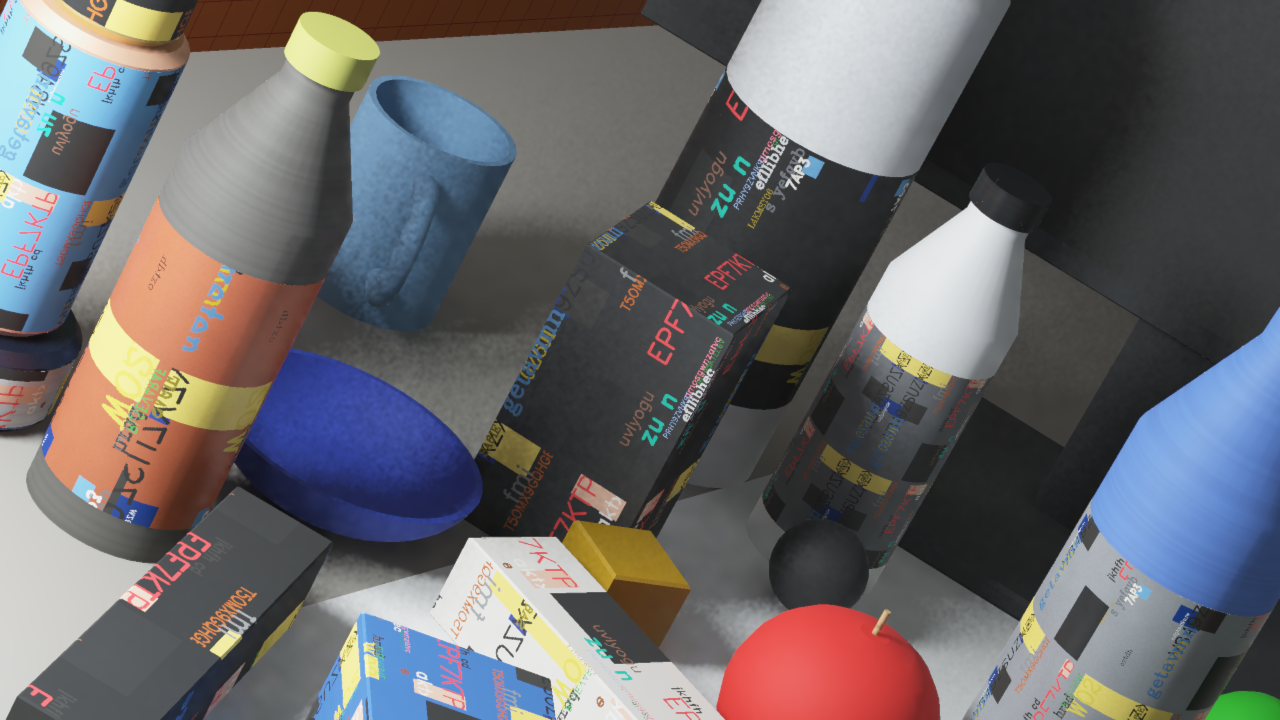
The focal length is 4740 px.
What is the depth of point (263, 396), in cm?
167.1
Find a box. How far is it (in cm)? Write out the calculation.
Pixel: (625, 381)
Edge pixels: (542, 536), (706, 235)
Apparent size = √((706 − 542)² + (536 − 235)²) = 343 px
Physical size ≈ 13.2 cm
Depth = focal length × physical size / apparent size = 4740 × 13.2 / 343 = 182.4 cm
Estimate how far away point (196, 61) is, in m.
2.074
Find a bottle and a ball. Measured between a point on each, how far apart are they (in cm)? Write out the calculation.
Bottle: at (908, 375), depth ≈ 186.5 cm
Ball: at (818, 565), depth ≈ 185.6 cm
Difference in the image plane ≈ 8.3 cm
Depth difference = 186.5 − 185.6 = 0.9 cm
Total distance = √(difference in the image plane² + depth difference²) = √(8.3² + 0.9²) = 8.3 cm
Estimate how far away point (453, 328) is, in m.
1.962
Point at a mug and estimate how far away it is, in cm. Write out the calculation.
Pixel: (414, 200)
Edge pixels: (346, 314), (456, 94)
Apparent size = √((456 − 346)² + (314 − 94)²) = 246 px
Physical size ≈ 10.4 cm
Depth = focal length × physical size / apparent size = 4740 × 10.4 / 246 = 200.4 cm
